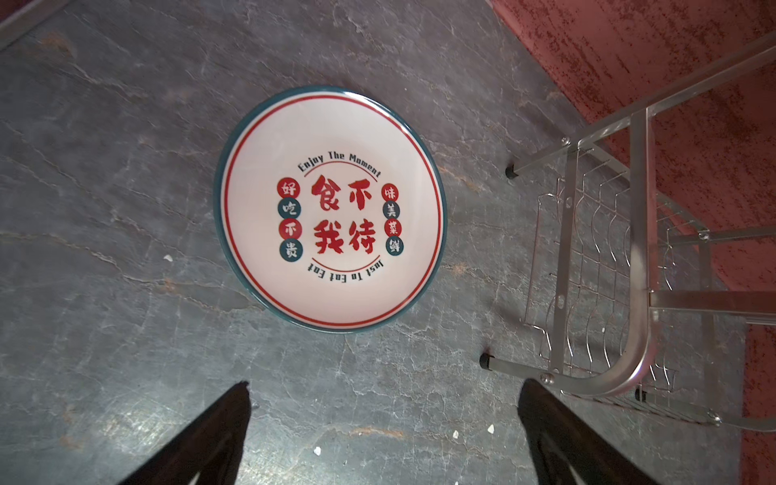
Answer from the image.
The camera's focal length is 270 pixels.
To line up with the top plate near (330,213), the gripper must shift left.
The remaining forward travel before the fingers are even with the top plate near (330,213) is 0.167 m.
